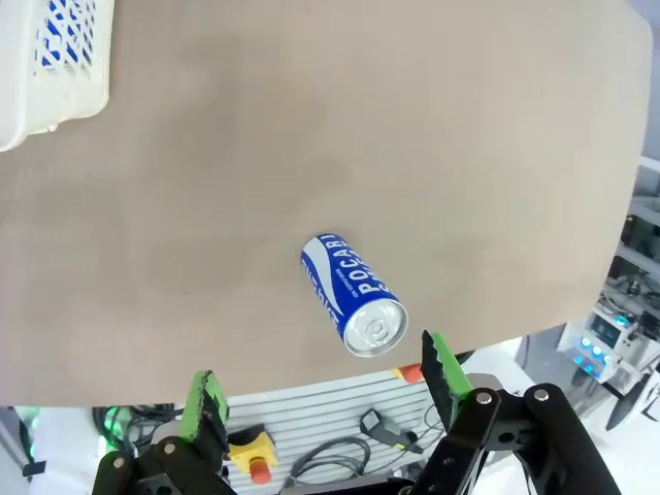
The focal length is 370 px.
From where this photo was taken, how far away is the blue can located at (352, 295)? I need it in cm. Close to 27.4 cm.
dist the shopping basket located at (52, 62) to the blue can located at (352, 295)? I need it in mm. It comes to 250 mm.
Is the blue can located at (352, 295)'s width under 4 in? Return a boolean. True
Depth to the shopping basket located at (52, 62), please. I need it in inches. It's roughly 5.5 in from the lens.
